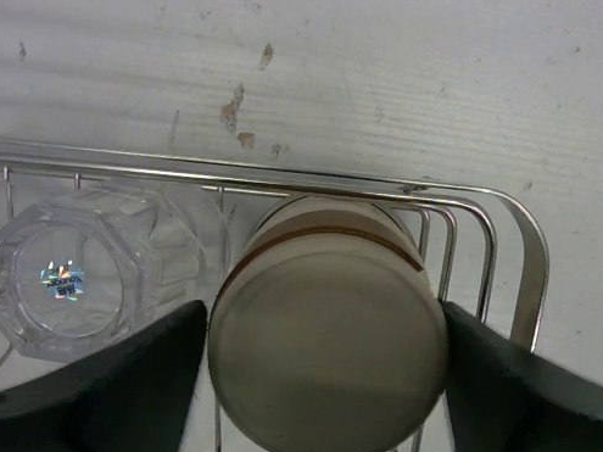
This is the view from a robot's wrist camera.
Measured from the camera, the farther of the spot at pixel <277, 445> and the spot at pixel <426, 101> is the spot at pixel <426, 101>.
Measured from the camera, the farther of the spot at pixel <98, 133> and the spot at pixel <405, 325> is the spot at pixel <98, 133>.
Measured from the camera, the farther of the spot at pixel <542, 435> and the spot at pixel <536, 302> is the spot at pixel <536, 302>.
